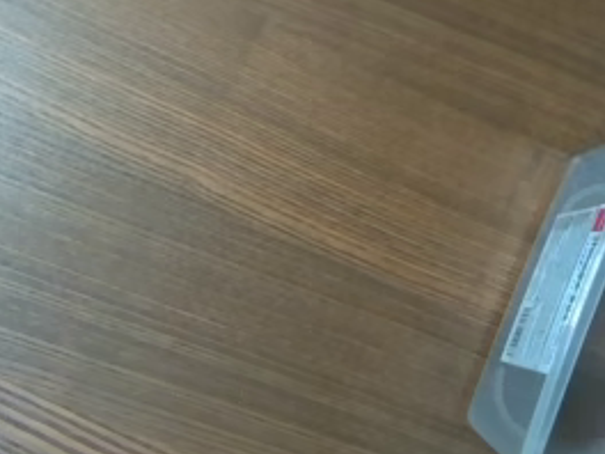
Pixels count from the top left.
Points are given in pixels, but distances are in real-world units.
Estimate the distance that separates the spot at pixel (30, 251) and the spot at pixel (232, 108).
About 0.123 m
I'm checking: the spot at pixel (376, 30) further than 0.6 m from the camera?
No
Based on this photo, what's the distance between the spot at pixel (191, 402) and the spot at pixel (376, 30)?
About 0.216 m
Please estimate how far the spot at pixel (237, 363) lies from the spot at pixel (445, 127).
About 0.166 m
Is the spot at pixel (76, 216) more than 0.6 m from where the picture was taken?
No
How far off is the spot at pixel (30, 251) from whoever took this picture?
About 0.371 m
